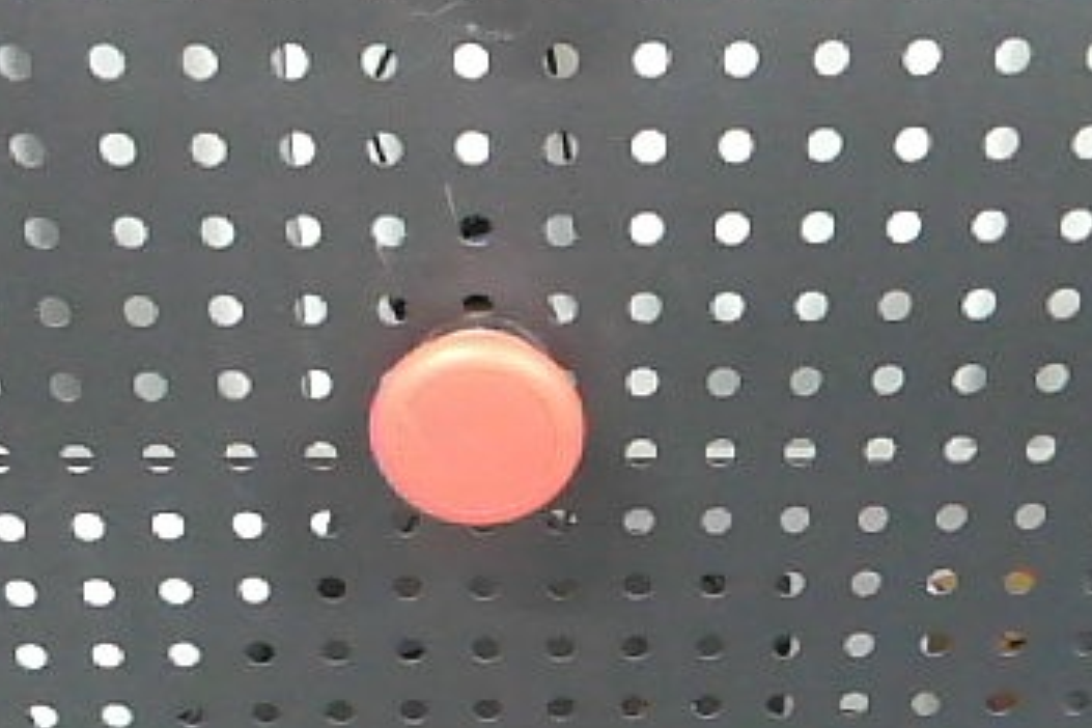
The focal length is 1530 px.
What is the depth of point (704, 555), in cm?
31.3
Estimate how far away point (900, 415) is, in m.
0.30
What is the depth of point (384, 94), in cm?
27.1
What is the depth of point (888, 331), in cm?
29.0
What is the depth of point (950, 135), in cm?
27.4
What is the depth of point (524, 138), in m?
0.27
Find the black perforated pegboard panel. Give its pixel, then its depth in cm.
(1022, 185), 27.9 cm
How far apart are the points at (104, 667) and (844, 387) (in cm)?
16.5
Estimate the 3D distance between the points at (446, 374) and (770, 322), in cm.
6.4
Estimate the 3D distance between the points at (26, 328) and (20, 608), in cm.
6.4
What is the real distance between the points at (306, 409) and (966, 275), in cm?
12.8
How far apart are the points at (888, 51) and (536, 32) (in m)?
0.06
